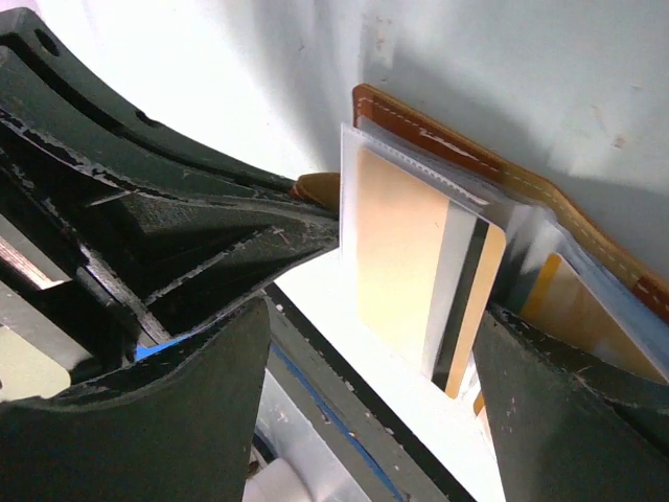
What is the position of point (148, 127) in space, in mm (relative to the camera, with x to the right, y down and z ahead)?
(-59, -40, 150)

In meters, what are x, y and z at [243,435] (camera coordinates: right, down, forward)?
(-0.023, 0.047, 0.117)

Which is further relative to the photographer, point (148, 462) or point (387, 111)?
point (387, 111)

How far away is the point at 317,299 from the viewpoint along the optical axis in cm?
26.2

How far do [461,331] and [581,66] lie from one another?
0.264ft

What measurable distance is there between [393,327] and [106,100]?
0.121 meters

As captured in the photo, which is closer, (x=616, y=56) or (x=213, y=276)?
(x=616, y=56)

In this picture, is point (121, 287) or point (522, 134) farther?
point (121, 287)

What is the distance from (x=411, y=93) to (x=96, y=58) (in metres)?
0.402

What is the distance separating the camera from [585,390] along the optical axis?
0.230ft

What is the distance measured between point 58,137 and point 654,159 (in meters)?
0.134

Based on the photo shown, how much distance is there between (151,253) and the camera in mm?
157

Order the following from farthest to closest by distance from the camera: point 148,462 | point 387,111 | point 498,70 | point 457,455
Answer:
point 457,455 → point 387,111 → point 498,70 → point 148,462

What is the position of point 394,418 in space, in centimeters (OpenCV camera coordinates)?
(3.5, 9.5, 25.3)

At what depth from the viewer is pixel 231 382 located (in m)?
0.107

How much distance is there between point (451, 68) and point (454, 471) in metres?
0.193

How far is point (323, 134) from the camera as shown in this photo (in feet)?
0.591

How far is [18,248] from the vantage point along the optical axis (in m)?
0.118

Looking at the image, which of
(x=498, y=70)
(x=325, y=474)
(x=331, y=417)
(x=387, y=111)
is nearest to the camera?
(x=498, y=70)

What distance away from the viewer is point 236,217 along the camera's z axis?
0.513 feet

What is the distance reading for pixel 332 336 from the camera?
0.268 m

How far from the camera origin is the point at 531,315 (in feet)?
0.391

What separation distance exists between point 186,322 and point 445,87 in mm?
122
